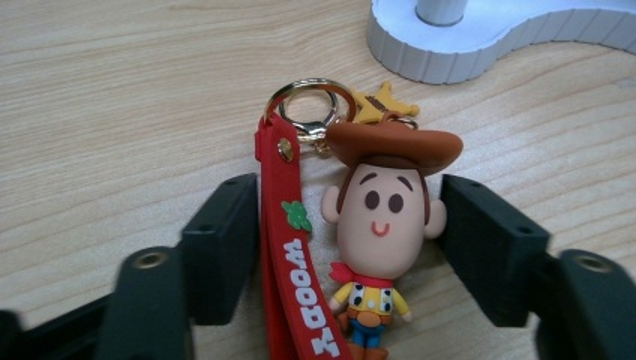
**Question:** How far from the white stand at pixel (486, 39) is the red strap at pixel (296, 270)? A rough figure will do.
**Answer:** approximately 12 centimetres

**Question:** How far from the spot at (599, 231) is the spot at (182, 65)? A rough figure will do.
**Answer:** approximately 17 centimetres

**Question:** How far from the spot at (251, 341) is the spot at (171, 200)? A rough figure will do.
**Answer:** approximately 6 centimetres

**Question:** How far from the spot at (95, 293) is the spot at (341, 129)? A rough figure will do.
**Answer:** approximately 9 centimetres

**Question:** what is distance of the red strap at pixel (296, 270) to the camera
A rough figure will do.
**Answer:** approximately 9 centimetres

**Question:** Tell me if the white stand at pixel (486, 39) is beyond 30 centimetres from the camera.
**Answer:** no

